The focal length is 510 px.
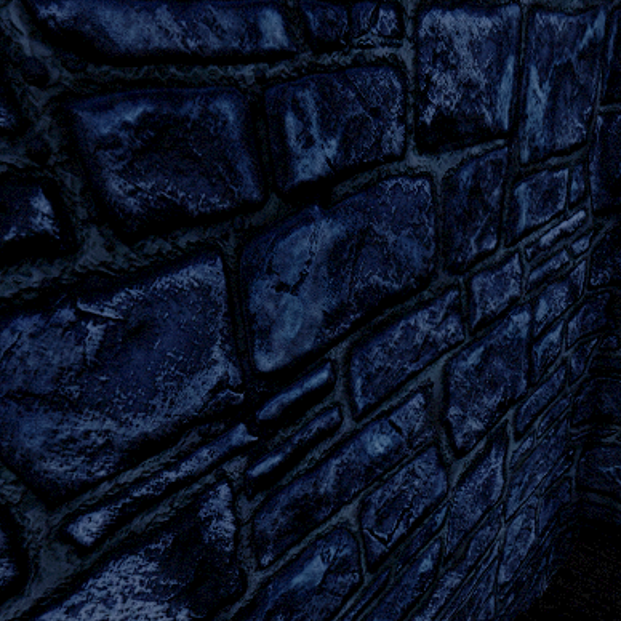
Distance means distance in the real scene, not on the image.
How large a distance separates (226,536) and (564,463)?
4223 millimetres

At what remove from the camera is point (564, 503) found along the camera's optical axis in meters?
5.22

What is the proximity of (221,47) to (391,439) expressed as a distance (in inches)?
74.9

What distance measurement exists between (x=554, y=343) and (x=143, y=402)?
11.1ft

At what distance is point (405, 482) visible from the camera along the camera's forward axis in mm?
2820

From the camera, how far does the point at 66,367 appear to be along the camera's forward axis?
4.81 ft

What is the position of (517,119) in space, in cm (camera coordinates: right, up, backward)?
(115, 105, -276)

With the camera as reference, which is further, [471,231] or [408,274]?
[471,231]

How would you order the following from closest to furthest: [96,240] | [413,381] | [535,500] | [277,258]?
[96,240], [277,258], [413,381], [535,500]

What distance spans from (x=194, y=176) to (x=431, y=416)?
1.91 m

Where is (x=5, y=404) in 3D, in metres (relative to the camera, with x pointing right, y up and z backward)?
(-0.75, -0.24, -1.39)

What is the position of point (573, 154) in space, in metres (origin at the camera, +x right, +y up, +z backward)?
(1.81, 1.06, -3.36)

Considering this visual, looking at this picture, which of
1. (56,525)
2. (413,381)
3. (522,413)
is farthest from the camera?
(522,413)

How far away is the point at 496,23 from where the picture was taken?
2.43 m

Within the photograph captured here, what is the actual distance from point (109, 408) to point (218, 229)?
63 cm

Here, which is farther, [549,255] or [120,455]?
[549,255]

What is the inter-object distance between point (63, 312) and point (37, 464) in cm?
42

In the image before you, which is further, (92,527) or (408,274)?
(408,274)

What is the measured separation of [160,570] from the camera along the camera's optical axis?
5.96 feet

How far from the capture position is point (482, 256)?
283 centimetres

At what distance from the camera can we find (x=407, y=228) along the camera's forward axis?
2315 mm

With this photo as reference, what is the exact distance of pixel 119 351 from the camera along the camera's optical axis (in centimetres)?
155

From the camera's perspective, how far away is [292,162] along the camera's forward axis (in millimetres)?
1809
